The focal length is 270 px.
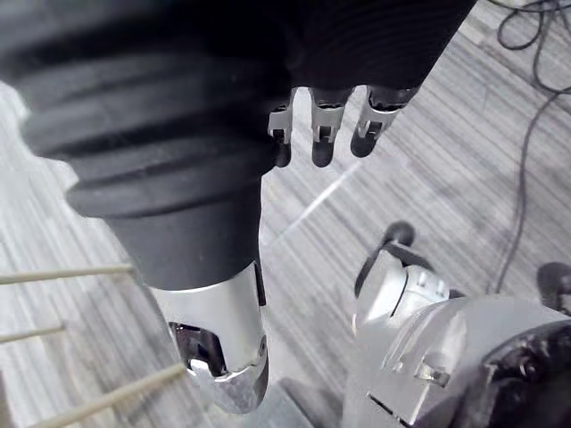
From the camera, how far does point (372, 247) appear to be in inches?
23.87

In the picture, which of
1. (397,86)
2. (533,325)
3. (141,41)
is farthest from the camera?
(533,325)

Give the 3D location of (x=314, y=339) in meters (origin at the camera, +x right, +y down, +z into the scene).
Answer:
(0.089, 0.278, 0.644)

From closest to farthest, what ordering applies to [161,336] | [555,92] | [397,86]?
1. [397,86]
2. [555,92]
3. [161,336]

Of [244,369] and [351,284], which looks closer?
[244,369]

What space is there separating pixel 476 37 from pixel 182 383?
1.099 meters

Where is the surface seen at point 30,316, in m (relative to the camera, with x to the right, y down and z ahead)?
(-0.956, 0.363, 1.032)

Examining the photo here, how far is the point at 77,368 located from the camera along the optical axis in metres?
0.918

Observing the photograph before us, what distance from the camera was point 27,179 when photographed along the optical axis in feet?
3.504

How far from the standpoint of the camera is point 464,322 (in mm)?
149

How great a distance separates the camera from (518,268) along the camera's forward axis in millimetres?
509

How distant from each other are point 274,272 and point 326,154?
534mm

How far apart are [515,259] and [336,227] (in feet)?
1.130

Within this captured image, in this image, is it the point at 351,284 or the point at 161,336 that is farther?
the point at 161,336

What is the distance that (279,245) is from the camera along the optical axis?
2.257 ft

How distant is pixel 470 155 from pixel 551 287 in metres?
0.287

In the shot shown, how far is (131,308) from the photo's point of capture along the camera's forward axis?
2.754 ft

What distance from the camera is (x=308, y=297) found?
65.5cm

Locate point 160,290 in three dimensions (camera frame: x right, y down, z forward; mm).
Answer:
(-27, 15, 61)

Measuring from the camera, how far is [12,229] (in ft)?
3.570

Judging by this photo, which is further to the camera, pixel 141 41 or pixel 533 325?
pixel 533 325

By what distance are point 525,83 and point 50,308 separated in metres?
1.526

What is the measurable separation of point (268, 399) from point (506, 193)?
2.135 ft
